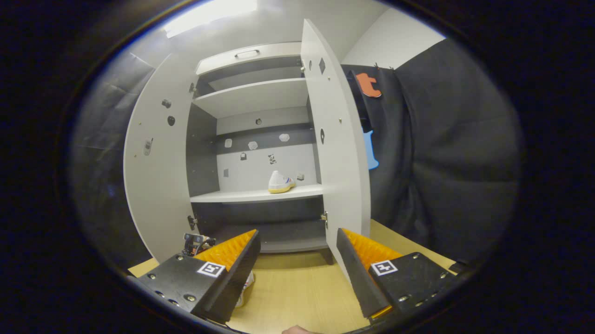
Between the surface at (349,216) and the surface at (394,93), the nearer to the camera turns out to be the surface at (349,216).
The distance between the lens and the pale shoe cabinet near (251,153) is 735 millimeters.
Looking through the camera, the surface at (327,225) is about 402 millimeters away.
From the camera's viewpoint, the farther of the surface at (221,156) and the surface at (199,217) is the surface at (221,156).
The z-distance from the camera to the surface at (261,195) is 453 millimeters.
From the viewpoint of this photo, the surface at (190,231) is 370 millimeters away.
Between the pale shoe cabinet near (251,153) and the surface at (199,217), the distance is 436 millimeters.
